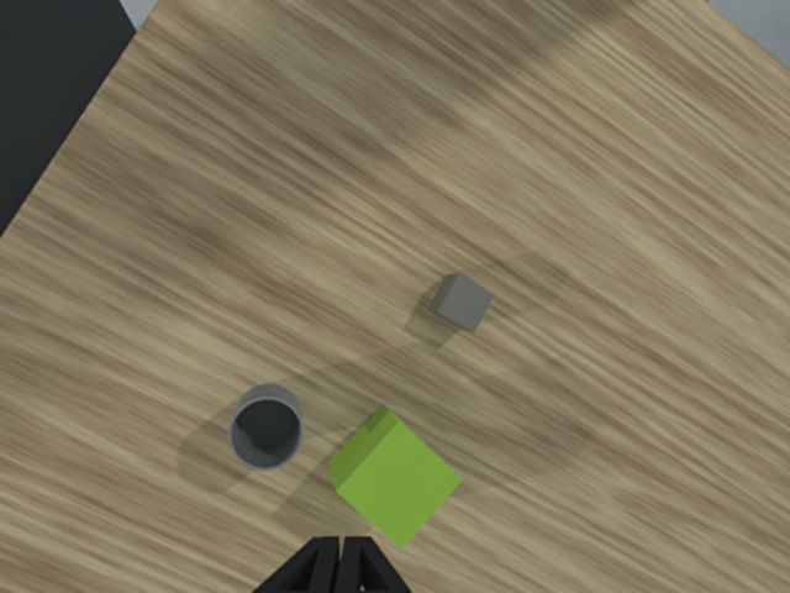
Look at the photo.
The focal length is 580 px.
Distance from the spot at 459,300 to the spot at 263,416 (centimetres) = 11.4
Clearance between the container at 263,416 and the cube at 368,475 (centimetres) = 2.3
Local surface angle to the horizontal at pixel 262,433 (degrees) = 0
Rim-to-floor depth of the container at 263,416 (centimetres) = 3.1
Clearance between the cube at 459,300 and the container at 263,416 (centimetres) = 8.2
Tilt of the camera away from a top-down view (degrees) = 11
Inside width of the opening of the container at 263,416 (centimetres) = 3.1
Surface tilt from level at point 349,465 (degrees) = 89
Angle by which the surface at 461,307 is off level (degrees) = 0
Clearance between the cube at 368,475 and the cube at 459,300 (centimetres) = 5.5
